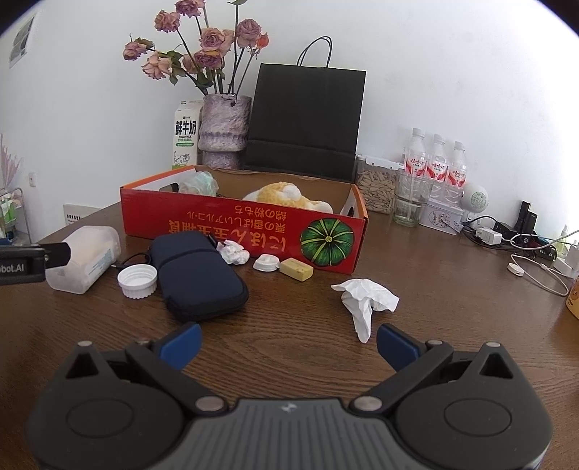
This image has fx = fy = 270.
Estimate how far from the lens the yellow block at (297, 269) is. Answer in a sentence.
The distance between the lens and the yellow block at (297, 269) is 27.9cm.
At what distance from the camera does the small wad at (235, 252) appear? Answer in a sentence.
Along the camera's viewing axis, the small wad at (235, 252) is 28.8cm out.
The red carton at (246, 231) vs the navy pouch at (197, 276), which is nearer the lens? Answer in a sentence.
Between the navy pouch at (197, 276) and the red carton at (246, 231), the nearer to the camera turns out to be the navy pouch.
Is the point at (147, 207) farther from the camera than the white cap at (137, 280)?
Yep
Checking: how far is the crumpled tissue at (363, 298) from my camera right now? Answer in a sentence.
From the lens, the crumpled tissue at (363, 298) is about 22.2cm away.
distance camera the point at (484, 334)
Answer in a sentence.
The range from the camera to the point at (484, 334) is 22.1cm.
